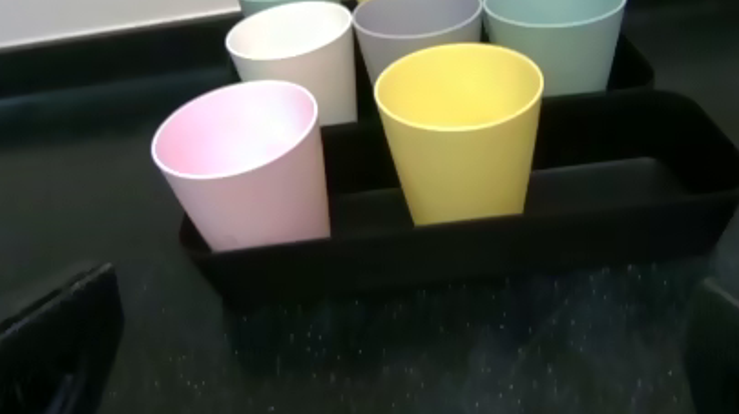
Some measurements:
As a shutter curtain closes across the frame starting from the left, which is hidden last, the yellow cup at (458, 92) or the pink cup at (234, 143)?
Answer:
The yellow cup
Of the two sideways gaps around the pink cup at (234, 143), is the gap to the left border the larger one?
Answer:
No
